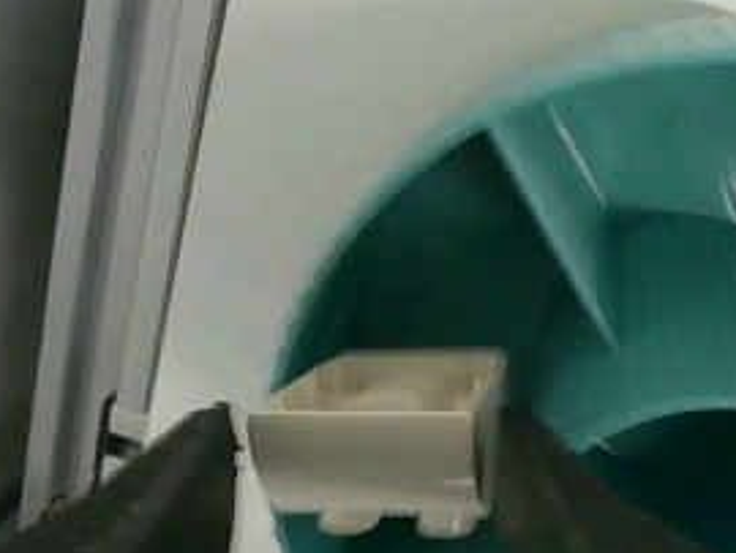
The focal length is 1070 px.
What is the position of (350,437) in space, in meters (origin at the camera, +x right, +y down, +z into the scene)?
(-0.002, 0.021, 0.136)

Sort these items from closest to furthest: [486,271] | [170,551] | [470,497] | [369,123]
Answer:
[170,551] < [470,497] < [486,271] < [369,123]

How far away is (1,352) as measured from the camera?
40.4 cm

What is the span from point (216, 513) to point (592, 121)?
0.130 metres

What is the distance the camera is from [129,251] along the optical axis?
0.323m

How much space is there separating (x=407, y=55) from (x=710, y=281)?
0.318 ft

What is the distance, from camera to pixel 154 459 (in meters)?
0.129

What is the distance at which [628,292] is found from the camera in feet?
0.634

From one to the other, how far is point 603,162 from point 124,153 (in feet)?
0.506

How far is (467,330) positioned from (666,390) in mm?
84

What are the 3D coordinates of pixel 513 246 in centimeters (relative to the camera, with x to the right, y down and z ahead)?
(3.1, -0.6, 22.8)

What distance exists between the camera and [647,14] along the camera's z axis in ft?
0.781

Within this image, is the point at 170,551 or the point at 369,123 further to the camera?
the point at 369,123

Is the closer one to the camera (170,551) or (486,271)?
(170,551)

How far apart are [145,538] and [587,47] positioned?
15.3 cm

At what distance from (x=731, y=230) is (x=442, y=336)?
0.065 meters

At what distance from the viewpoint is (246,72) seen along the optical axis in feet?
0.864

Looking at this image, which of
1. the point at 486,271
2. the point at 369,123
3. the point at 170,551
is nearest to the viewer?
the point at 170,551

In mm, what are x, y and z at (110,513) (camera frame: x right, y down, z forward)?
(-26, 24, 109)

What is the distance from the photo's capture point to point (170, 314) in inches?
11.40

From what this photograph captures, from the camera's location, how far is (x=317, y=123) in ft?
0.865

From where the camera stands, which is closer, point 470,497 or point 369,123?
point 470,497

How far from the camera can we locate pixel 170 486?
0.113 metres
